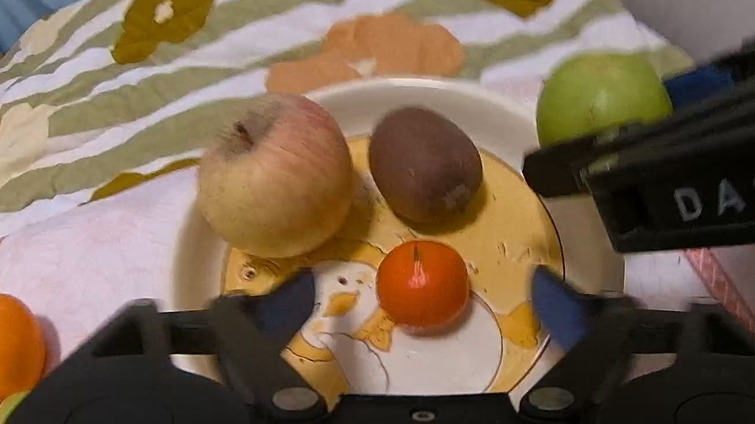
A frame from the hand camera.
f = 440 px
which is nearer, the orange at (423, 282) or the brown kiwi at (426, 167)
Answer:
the orange
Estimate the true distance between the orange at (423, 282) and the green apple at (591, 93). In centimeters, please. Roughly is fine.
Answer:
9 centimeters
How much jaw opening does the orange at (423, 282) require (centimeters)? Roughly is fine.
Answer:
4 centimeters
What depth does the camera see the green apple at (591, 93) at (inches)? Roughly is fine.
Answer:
5 inches
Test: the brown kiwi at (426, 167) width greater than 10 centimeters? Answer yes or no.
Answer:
no
